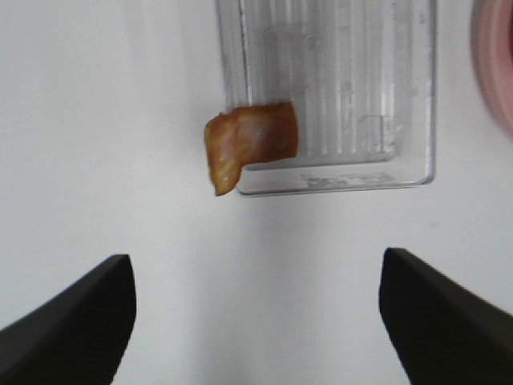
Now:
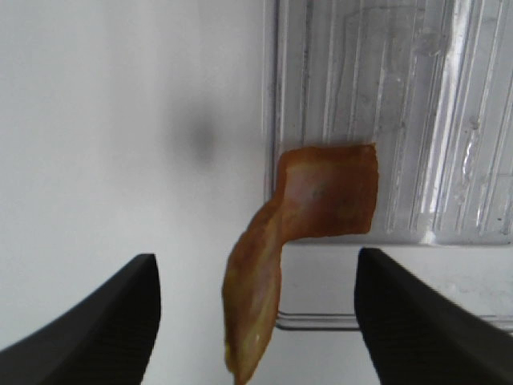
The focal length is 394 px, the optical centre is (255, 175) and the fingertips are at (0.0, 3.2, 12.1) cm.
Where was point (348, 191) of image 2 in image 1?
[280, 131]
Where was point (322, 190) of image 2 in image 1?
[265, 133]
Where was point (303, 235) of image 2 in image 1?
[256, 161]
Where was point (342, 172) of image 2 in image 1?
[275, 120]
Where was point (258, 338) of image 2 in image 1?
[227, 178]
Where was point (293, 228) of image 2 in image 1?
[249, 156]
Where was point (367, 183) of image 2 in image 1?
[291, 125]
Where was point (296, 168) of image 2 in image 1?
[247, 118]
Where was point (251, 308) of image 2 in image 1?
[220, 157]
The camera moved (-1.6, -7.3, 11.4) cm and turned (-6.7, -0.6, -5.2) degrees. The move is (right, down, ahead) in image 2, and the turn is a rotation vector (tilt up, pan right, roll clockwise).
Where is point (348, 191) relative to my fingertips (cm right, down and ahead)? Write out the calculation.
Match in image 1: (280, 131)
Lens distortion: small
Without the rotation = (280, 131) rotated by (6.7, 0.6, 5.2) degrees = (291, 86)
Parallax in y = 86 - 191 = -105 px
Pixels from centre = 86 - 175 = -89 px
Depth = (focal length * move down - pixels from centre * move ahead) / parallax = (394 * (-7.3) - (-89) * 11.4) / (-105) = (-2876.2 - (-1014.6)) / (-105) = -1861.6 / (-105) = 17.7 cm
Right of the camera = (x - centre x) * depth / focal length = (348 - 255) * 17.7 / 394 = 4.2 cm
Down from the camera = (y - centre y) * depth / focal length = (191 - 175) * 17.7 / 394 = 0.7 cm
From the fingertips = (right, down, depth) - fingertips = (4.2, 0.7, 17.7) - (0.0, 3.2, 12.1) = (4.2, -2.5, 5.6) cm
Is that point where the fingertips would close? no
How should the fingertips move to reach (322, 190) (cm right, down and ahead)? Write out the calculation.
Match in image 1: (265, 133)
Lens distortion: small
Without the rotation = (265, 133) rotated by (6.7, 0.6, 5.2) degrees = (275, 87)
Parallax in y = 87 - 190 = -103 px
Pixels from centre = 87 - 175 = -88 px
Depth = (focal length * move down - pixels from centre * move ahead) / parallax = (394 * (-7.3) - (-88) * 11.4) / (-103) = (-2876.2 - (-1003.2)) / (-103) = -1873 / (-103) = 18.2 cm
Right of the camera = (x - centre x) * depth / focal length = (322 - 255) * 18.2 / 394 = 3.1 cm
Down from the camera = (y - centre y) * depth / focal length = (190 - 175) * 18.2 / 394 = 0.7 cm
From the fingertips = (right, down, depth) - fingertips = (3.1, 0.7, 18.2) - (0.0, 3.2, 12.1) = (3.1, -2.5, 6.1) cm
Is that point where the fingertips would close? no
